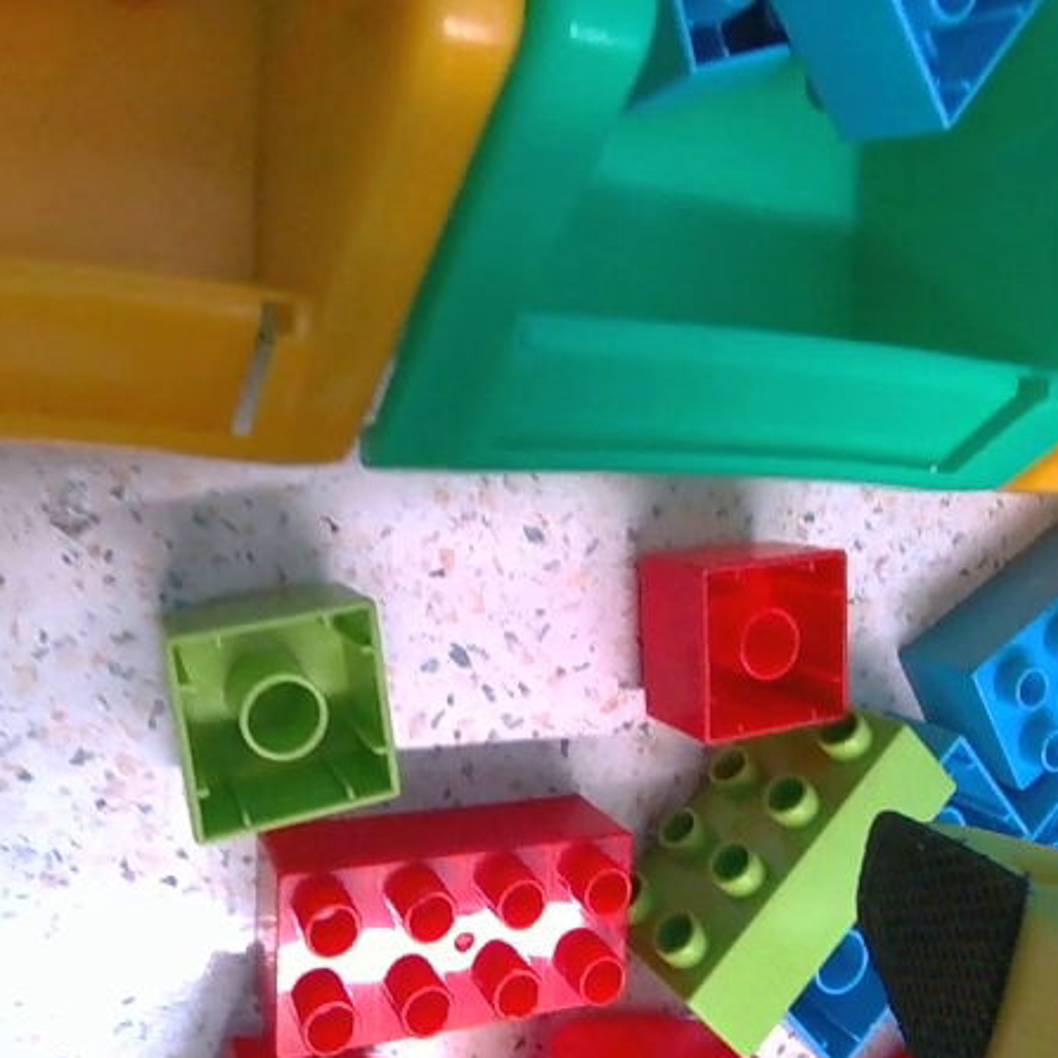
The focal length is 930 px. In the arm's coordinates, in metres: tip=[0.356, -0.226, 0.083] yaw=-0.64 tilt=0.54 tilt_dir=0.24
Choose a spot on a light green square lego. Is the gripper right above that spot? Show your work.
Light green square lego: at (280, 715)
Where the gripper would land: (305, 733)
Gap right in the image ≈ -0.003 m
Gap up in the image ≈ 0.002 m
Image right, in the arm's axes = (cos(yaw), sin(yaw)) = (cos(-0.64), sin(-0.64)) = (0.802, -0.597)
Image up, in the arm's axes = (-sin(yaw), cos(yaw)) = (0.597, 0.802)
Move = gap right · image right + gap up · image up = -0.003 · (0.802, -0.597) + 0.002 · (0.597, 0.802) = (-0.001, 0.003) m
Goal = tip + move = (0.356, -0.226) + (-0.001, 0.003) = (0.355, -0.223) m
Distance to move = √((-0.001)² + 0.003²) = 0.003 m
Lined up (within 0.02 m)? 0.003 < 0.02, so yes
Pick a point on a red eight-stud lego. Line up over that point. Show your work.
Red eight-stud lego: at (446, 921)
Where the gripper would land: (305, 733)
Gap right in the image ≈ 0.022 m
Gap up in the image ≈ -0.032 m
Image right, in the arm's axes = (cos(yaw), sin(yaw)) = (cos(-0.64), sin(-0.64)) = (0.802, -0.597)
Image up, in the arm's axes = (-sin(yaw), cos(yaw)) = (0.597, 0.802)
Move = gap right · image right + gap up · image up = 0.022 · (0.802, -0.597) + (-0.032) · (0.597, 0.802) = (-0.001, -0.039) m
Goal = tip + move = (0.356, -0.226) + (-0.001, -0.039) = (0.355, -0.265) m
Distance to move = √((-0.001)² + (-0.039)²) = 0.039 m
Lined up before moving (within 0.02 m)? 0.039 ≥ 0.02, so no
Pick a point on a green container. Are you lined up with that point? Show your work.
Green container: at (763, 365)
Where the gripper would land: (305, 733)
Gap right in the image ≈ 0.062 m
Gap up in the image ≈ 0.055 m
Image right, in the arm's axes = (cos(yaw), sin(yaw)) = (cos(-0.64), sin(-0.64)) = (0.802, -0.597)
Image up, in the arm's axes = (-sin(yaw), cos(yaw)) = (0.597, 0.802)
Move = gap right · image right + gap up · image up = 0.062 · (0.802, -0.597) + 0.055 · (0.597, 0.802) = (0.083, 0.007) m
Goal = tip + move = (0.356, -0.226) + (0.083, 0.007) = (0.439, -0.219) m
Distance to move = √(0.083² + 0.007²) = 0.083 m
Lined up (within 0.02 m)? 0.083 ≥ 0.02, so no
